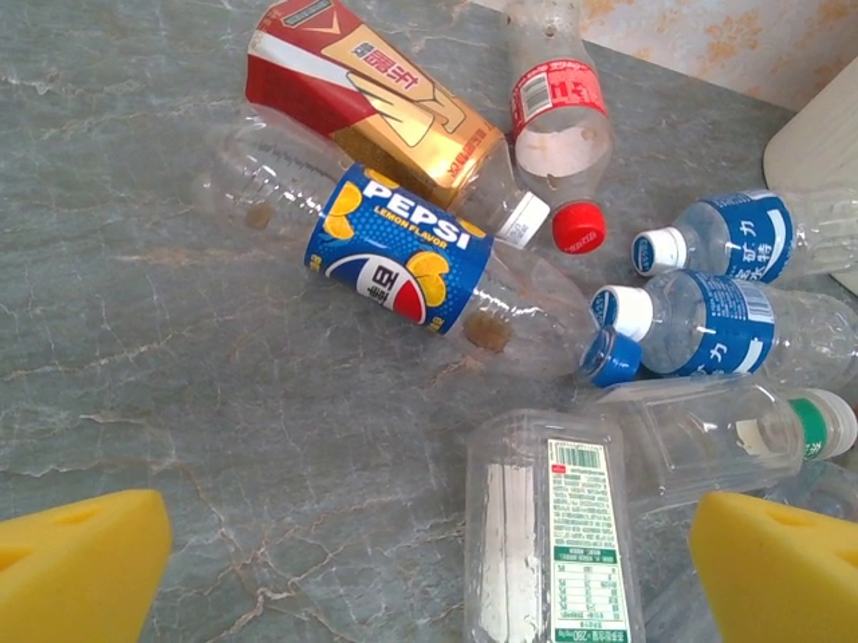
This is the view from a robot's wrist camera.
Question: Planning a pinch grasp on the Pepsi bottle at pixel (404,261): how wide is it? Use a full sentence.
Answer: The breadth of the Pepsi bottle at pixel (404,261) is about 2 in.

Question: Can u tell how long the Pepsi bottle at pixel (404,261) is
Use a full sentence.
Answer: The span of the Pepsi bottle at pixel (404,261) along its longest direction is 9 in.

Question: Who's farther from the camera here, the green-and-white label or the brown bottle at pixel (369,109)? Use a full sentence.
Answer: Between the green-and-white label and the brown bottle at pixel (369,109), the one lying at greater depth is the brown bottle.

